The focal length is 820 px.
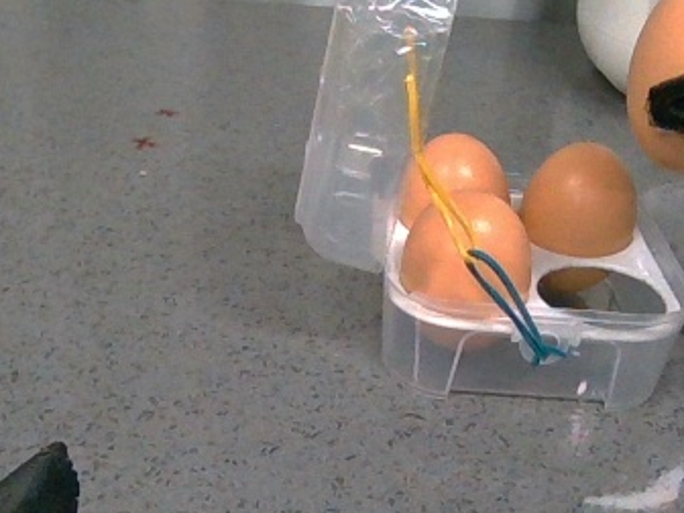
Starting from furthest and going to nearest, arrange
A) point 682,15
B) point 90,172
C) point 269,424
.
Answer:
point 90,172 → point 269,424 → point 682,15

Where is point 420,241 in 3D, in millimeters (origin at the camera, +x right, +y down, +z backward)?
(25, -5, -261)

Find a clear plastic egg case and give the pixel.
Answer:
(499,357)

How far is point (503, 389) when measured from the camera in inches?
10.35

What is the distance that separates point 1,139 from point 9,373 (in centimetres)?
21.4

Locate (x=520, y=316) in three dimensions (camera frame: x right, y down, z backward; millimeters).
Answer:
(53, 18, -243)

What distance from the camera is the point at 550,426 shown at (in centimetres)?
25.5

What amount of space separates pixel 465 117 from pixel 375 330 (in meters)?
0.25

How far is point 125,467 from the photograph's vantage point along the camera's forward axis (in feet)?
0.75

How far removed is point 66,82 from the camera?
0.53m

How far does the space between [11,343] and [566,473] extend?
0.618 feet

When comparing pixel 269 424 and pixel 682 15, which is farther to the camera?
pixel 269 424

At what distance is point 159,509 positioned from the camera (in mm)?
215

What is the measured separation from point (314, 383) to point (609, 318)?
0.313 feet

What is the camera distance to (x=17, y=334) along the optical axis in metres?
0.28

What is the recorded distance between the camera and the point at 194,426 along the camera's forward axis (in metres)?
0.24

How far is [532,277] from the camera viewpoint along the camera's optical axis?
269 millimetres

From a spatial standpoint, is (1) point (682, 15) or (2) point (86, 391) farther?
(2) point (86, 391)
